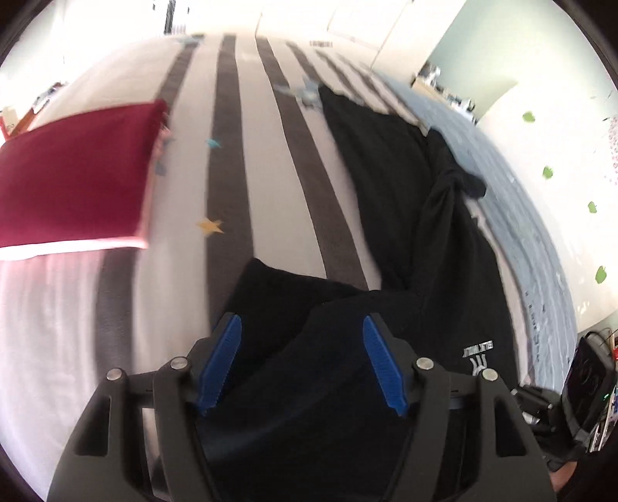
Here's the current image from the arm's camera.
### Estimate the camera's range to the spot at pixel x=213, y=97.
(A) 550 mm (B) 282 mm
(B) 282 mm

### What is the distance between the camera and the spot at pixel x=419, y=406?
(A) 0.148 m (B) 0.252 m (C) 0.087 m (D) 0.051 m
(D) 0.051 m

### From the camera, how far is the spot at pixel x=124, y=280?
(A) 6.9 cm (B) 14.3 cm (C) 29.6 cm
(B) 14.3 cm

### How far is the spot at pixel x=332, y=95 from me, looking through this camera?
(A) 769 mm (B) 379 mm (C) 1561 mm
(B) 379 mm

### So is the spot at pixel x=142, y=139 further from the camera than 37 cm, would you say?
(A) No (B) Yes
(A) No

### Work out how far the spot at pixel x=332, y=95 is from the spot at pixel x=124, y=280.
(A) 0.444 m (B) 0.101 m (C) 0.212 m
(A) 0.444 m

